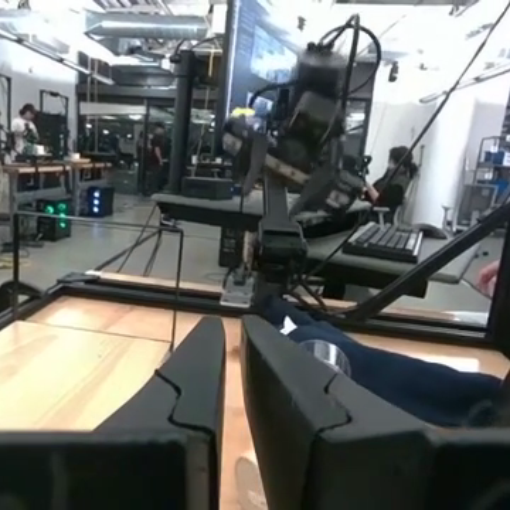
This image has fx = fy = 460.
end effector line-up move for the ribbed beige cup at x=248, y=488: Right 1.3 inches; down 8.8 inches
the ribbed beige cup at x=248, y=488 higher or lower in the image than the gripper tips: Lower
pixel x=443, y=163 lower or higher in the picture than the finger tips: Higher
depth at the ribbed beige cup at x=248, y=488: 13.5 inches
